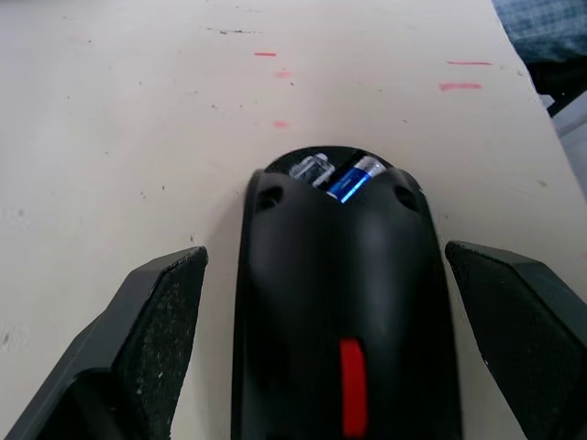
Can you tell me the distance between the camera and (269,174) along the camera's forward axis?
12.1cm

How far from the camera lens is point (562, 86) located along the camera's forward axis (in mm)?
799

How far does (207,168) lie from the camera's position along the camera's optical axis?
0.144 m

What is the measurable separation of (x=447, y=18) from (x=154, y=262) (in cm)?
21.2

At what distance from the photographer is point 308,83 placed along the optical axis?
0.173 meters

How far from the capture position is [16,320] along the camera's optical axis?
11.0 cm

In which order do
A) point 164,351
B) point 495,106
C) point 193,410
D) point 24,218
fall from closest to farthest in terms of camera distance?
point 164,351 → point 193,410 → point 24,218 → point 495,106

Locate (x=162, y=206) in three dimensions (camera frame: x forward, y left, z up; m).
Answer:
(0.134, 0.049, 0.004)

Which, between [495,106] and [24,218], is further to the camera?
[495,106]

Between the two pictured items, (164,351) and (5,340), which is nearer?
(164,351)

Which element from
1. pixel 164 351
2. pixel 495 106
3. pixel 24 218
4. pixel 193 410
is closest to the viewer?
pixel 164 351

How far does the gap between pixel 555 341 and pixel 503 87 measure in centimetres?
15.0

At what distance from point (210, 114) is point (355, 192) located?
8.5cm

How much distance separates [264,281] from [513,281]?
0.056 metres

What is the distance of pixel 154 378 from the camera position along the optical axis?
0.210 feet

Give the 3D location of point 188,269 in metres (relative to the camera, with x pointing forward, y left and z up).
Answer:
(0.086, 0.026, -0.012)

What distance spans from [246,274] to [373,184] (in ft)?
0.162

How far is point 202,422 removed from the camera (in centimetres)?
9.2

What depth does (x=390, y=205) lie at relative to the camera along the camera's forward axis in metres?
0.108

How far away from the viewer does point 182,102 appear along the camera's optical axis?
16.6 centimetres

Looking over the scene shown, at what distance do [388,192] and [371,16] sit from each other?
0.144 m

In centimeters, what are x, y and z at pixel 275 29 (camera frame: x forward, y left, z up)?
(19.8, 1.1, 10.4)

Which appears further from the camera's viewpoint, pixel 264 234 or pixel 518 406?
pixel 264 234
